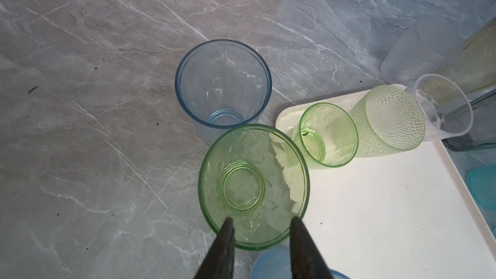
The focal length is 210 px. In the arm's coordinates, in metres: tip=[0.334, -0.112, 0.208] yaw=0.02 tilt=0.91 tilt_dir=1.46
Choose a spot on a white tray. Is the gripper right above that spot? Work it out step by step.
White tray: pixel (393, 220)
Going straight down, the gripper lands at: (247, 225)
Error right in the picture ≈ 0.223 m
Error up in the picture ≈ -0.002 m
Picture right, in the arm's axes = (cos(yaw), sin(yaw)) = (cos(0.02), sin(0.02)) = (1.000, 0.020)
Picture up, in the arm's axes = (-sin(yaw), cos(yaw)) = (-0.020, 1.000)
Move = error right × picture right + error up × picture up = 0.223 × (1.000, 0.020) + (-0.002) × (-0.020, 1.000) = (0.223, 0.002) m
Target = tip + move = (0.334, -0.112) + (0.223, 0.002) = (0.557, -0.110) m
Distance to move = √(0.223² + 0.002²) = 0.223 m
Lined up (within 0.02 m)? 0.223 ≥ 0.02, so no
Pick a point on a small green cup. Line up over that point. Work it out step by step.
Small green cup: pixel (325, 132)
Going straight down, the gripper lands at: (247, 225)
Error right in the picture ≈ 0.122 m
Error up in the picture ≈ 0.108 m
Picture right, in the arm's axes = (cos(yaw), sin(yaw)) = (cos(0.02), sin(0.02)) = (1.000, 0.020)
Picture up, in the arm's axes = (-sin(yaw), cos(yaw)) = (-0.020, 1.000)
Move = error right × picture right + error up × picture up = 0.122 × (1.000, 0.020) + 0.108 × (-0.020, 1.000) = (0.120, 0.110) m
Target = tip + move = (0.334, -0.112) + (0.120, 0.110) = (0.454, -0.002) m
Distance to move = √(0.120² + 0.110²) = 0.163 m
Lined up already (within 0.02 m)? 0.163 ≥ 0.02, so no
